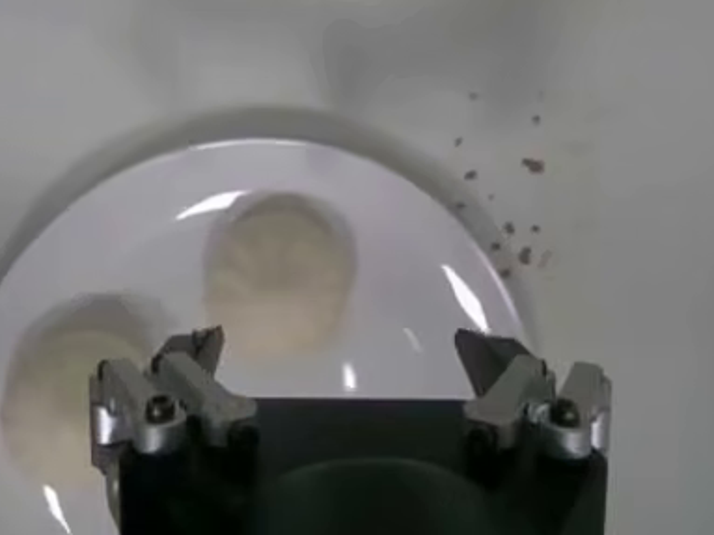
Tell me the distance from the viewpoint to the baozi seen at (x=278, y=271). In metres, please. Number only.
0.352
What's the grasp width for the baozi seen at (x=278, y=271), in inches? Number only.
3.3
